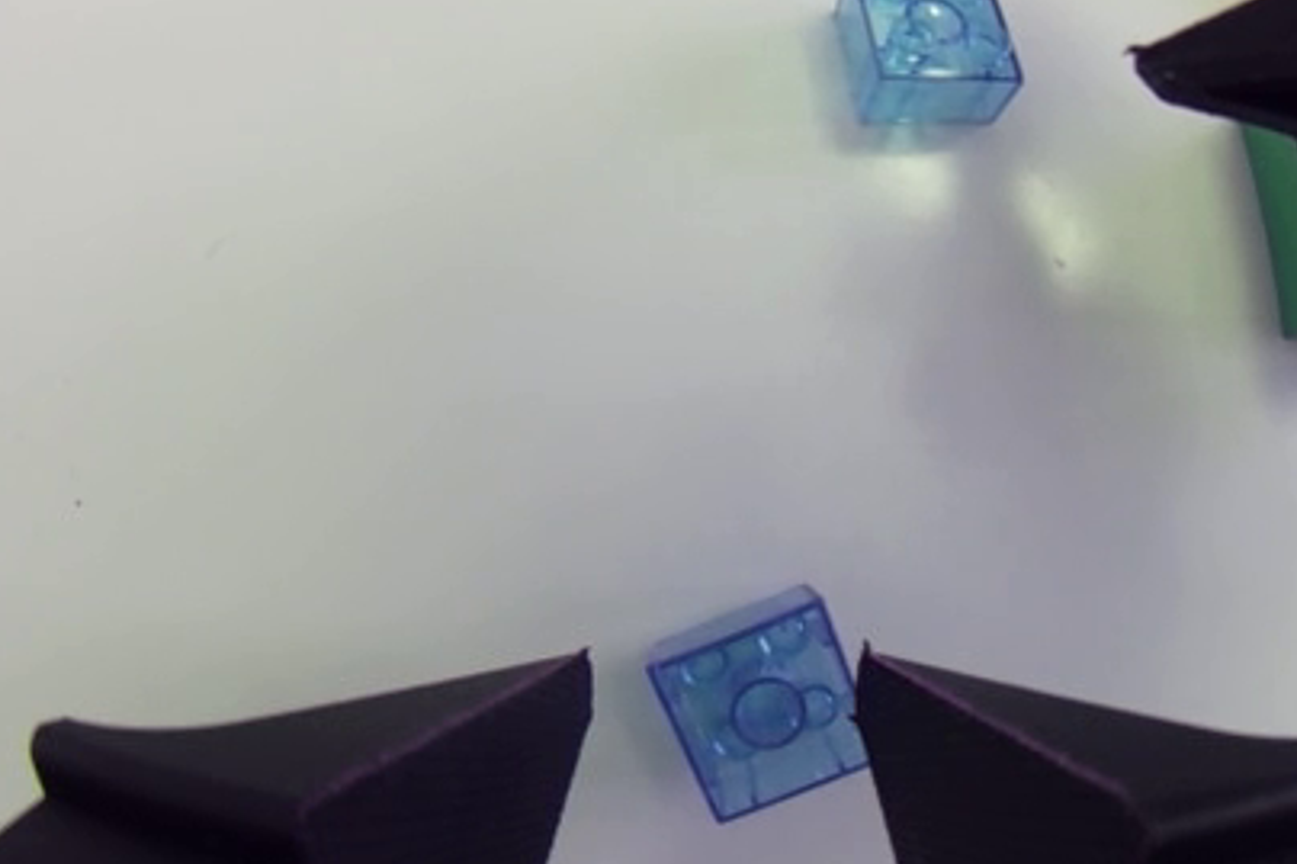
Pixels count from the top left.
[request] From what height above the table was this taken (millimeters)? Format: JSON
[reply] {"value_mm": 139}
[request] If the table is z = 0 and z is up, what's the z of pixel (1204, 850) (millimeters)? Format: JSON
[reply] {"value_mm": 95}
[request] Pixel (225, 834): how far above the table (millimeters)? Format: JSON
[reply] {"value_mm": 94}
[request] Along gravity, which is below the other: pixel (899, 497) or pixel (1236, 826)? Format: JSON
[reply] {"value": "pixel (899, 497)"}
